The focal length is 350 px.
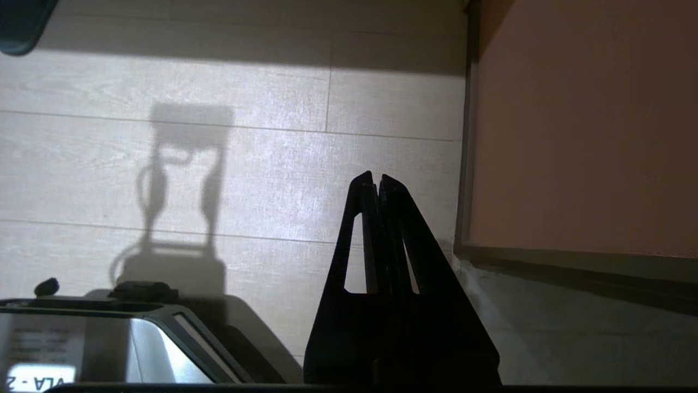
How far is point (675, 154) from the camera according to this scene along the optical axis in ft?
0.745

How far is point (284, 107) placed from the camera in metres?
0.642

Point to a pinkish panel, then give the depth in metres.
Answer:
[583,125], 0.323 metres

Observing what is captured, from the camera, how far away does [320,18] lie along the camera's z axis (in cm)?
65.9

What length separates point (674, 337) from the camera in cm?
61.3

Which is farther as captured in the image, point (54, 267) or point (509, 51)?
point (54, 267)

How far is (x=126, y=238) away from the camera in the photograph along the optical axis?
616 mm

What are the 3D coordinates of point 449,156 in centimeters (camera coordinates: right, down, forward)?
(17.8, -7.1, 63.6)

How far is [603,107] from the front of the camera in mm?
299

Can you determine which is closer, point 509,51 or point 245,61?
point 509,51

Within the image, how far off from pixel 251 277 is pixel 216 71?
0.377 meters

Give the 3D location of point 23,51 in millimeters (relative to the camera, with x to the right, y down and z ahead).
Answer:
(-594, -261, 638)

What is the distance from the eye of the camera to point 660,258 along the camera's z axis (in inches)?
8.81

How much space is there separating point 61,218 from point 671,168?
82.1 centimetres

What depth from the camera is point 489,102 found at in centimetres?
54.7

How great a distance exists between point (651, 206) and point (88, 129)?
797mm

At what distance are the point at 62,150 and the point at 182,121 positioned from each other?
0.220m
